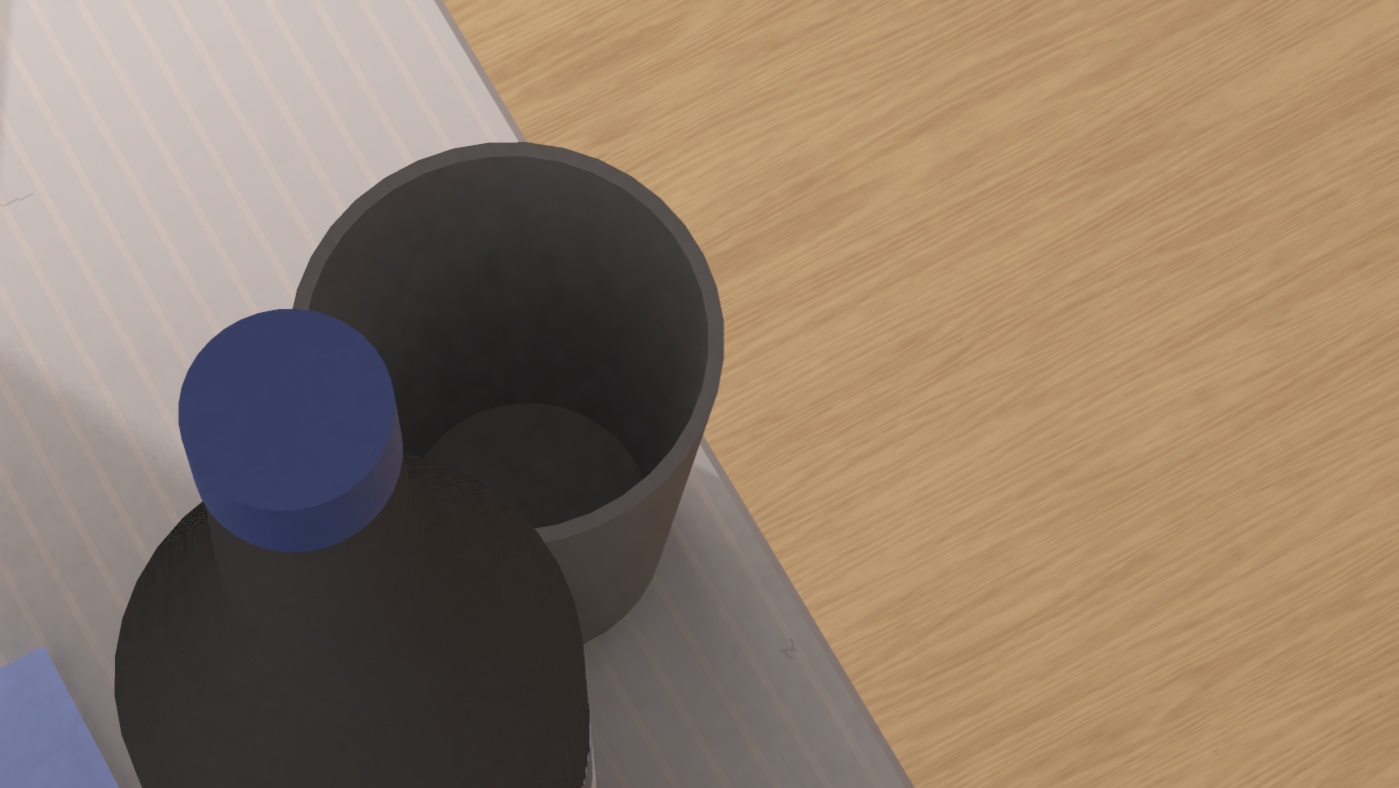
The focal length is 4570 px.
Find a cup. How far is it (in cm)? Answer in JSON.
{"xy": [539, 344], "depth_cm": 92.7}
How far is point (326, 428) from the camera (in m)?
0.629
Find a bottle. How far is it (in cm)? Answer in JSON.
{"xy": [342, 595], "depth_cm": 66.1}
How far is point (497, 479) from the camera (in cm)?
94.4
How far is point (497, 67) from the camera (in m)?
2.008
